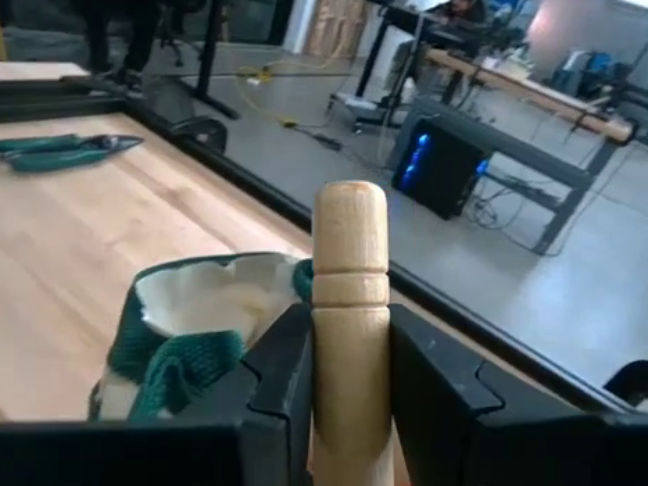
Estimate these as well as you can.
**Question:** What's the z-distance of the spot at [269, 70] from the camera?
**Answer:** It's roughly 184 inches from the lens.

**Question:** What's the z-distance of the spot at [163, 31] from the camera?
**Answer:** It's roughly 156 inches from the lens.

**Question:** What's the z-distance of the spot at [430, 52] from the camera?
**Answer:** It's roughly 120 inches from the lens.

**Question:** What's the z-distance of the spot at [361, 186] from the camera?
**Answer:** It's roughly 4 inches from the lens.

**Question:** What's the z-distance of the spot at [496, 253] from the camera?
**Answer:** It's roughly 111 inches from the lens.

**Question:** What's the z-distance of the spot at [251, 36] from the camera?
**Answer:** It's roughly 203 inches from the lens.

